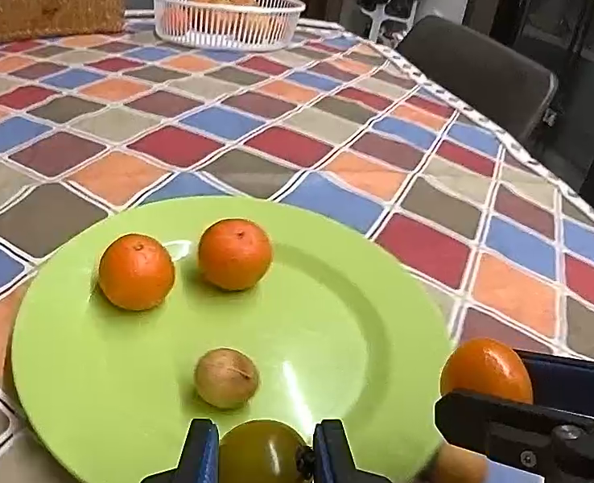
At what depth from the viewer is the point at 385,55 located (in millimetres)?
838

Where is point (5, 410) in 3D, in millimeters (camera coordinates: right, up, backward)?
(-129, -71, -182)

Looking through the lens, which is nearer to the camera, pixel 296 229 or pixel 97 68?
pixel 296 229

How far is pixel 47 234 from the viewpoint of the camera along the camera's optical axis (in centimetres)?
28.6

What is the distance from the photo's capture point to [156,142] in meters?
0.411

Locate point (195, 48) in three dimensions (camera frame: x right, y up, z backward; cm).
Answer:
(-14.7, 29.4, -69.7)

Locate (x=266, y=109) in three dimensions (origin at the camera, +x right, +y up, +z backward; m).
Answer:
(-0.031, 0.142, -0.517)

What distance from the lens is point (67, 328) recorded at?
0.210 metres

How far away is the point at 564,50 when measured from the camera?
4.737 ft

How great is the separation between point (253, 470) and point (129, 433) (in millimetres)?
89

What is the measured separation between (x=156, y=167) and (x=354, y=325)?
0.209 metres

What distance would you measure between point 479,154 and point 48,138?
45.0 cm

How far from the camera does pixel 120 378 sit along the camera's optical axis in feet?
0.663

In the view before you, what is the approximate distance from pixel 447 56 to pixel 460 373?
73.7 centimetres

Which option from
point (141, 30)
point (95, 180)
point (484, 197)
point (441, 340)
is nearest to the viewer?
point (441, 340)

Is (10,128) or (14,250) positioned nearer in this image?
(14,250)

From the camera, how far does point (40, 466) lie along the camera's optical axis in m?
0.165

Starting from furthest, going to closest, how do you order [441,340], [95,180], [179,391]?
[95,180] > [441,340] > [179,391]

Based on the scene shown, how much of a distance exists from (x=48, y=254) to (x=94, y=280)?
5.5cm

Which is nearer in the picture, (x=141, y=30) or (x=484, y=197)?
(x=484, y=197)

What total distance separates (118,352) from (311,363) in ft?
0.303

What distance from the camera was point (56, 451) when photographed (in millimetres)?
154

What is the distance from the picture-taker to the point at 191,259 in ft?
0.911
